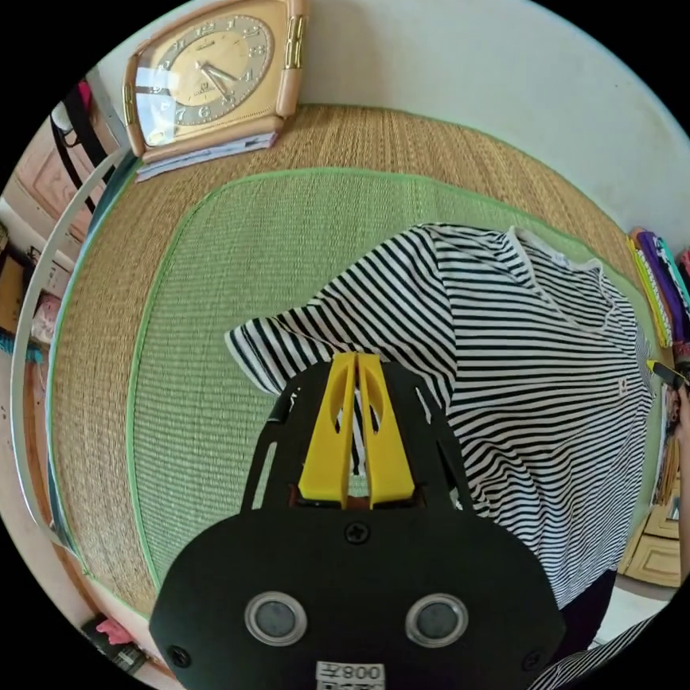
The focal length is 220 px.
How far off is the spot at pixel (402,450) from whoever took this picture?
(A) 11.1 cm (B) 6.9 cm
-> B
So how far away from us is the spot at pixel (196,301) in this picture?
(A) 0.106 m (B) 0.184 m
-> B
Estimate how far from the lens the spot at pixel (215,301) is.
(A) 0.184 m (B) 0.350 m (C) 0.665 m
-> A
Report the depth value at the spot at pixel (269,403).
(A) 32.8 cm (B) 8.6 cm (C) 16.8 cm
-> C
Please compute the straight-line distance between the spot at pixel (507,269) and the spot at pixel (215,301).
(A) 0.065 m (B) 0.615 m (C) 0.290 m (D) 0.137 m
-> C
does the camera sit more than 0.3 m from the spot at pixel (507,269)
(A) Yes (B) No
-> B
